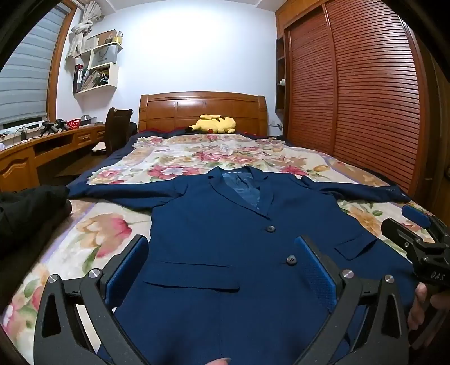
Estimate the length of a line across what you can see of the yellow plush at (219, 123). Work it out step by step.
True size: about 35.8 cm
Endpoints: (196, 122), (235, 125)
Size in pixels = sqrt((235 - 196)^2 + (125 - 122)^2) = 39 px
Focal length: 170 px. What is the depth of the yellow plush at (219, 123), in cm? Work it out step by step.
Distance = focal length * true size / size in pixels = 170 * 35.8 / 39 = 156.1 cm
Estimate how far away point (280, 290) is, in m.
0.190
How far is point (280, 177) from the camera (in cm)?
57.8
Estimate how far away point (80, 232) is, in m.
0.274
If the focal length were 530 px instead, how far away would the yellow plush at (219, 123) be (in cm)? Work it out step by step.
Distance = focal length * true size / size in pixels = 530 * 35.8 / 39 = 486.5 cm
